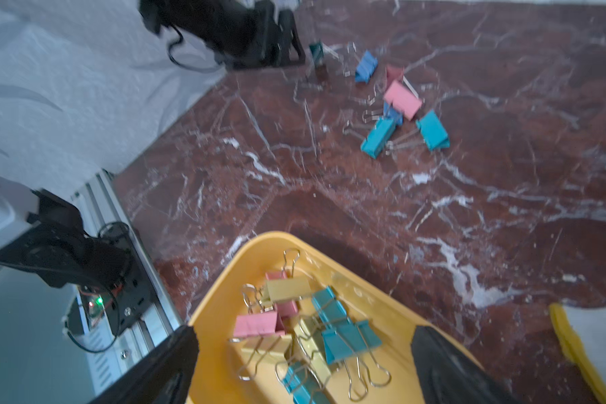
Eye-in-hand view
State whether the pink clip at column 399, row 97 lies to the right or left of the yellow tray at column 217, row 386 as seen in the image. right
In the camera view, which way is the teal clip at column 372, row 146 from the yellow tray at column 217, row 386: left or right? right
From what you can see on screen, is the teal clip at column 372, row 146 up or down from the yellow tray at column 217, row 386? up
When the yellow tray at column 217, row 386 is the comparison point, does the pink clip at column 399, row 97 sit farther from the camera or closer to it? farther
